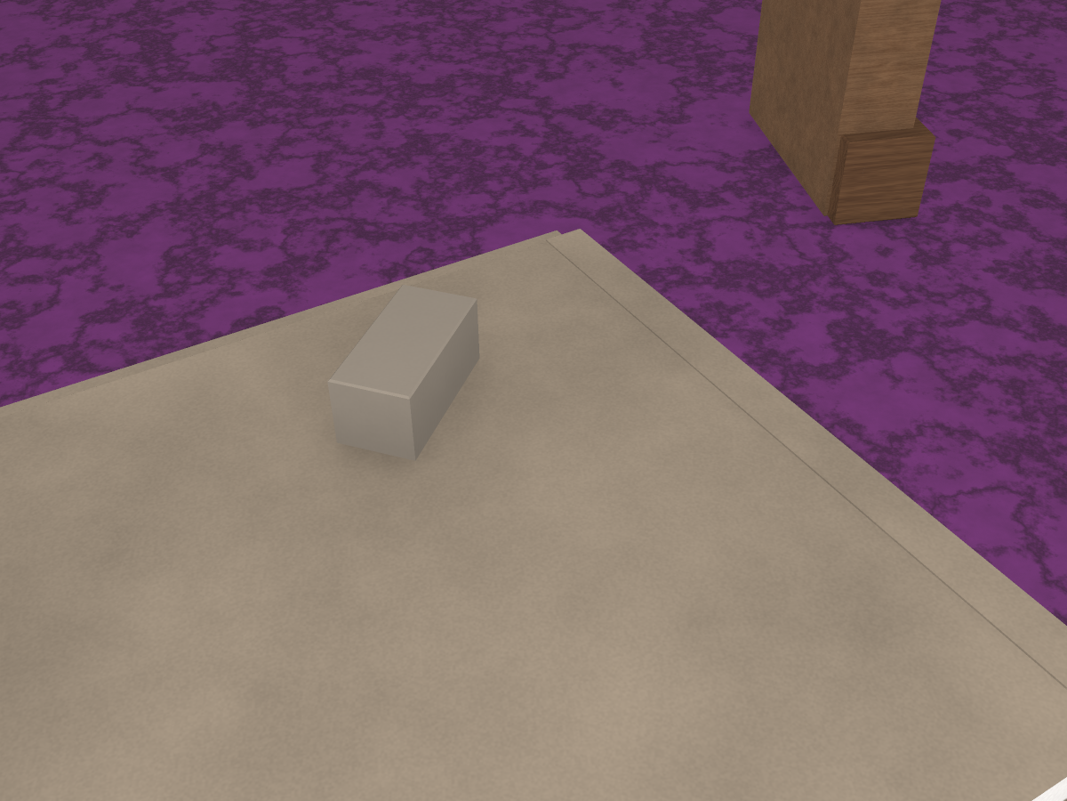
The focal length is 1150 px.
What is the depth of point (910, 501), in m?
0.25
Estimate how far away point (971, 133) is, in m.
3.09
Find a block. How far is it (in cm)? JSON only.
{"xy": [405, 372], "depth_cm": 25.7}
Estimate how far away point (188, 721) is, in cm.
20.8
